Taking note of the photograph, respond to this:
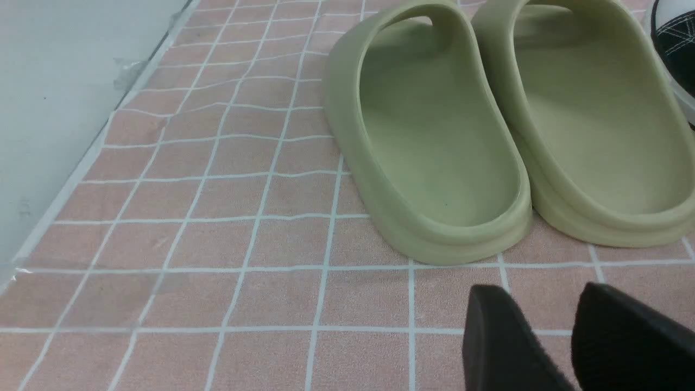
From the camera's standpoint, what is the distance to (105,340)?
26.0 cm

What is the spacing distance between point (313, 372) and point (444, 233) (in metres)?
0.093

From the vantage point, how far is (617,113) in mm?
306

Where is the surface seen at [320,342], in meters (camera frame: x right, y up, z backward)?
(-0.015, -0.070, -0.243)

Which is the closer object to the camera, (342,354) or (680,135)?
(342,354)

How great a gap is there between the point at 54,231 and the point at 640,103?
1.252 feet

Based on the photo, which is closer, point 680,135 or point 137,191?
point 680,135

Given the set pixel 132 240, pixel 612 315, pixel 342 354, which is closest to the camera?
pixel 612 315

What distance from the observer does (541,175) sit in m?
0.271

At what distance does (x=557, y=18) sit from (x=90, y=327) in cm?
36.4

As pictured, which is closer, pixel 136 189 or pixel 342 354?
pixel 342 354

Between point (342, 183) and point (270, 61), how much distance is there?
0.187m

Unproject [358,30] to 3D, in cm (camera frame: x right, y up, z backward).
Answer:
(0.6, 11.8, -33.9)

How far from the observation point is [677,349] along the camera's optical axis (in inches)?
3.54

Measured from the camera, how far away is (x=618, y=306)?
0.103 meters

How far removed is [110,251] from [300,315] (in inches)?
5.35

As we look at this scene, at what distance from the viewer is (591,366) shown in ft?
0.348

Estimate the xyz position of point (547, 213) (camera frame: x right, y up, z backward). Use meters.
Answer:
(0.107, -0.006, -0.268)

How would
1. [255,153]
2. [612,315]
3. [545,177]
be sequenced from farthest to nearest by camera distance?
[255,153] > [545,177] > [612,315]

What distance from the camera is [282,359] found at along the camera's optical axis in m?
0.239

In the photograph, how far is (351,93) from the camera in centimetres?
30.6

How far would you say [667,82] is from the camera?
0.290m

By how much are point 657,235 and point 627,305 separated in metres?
0.173
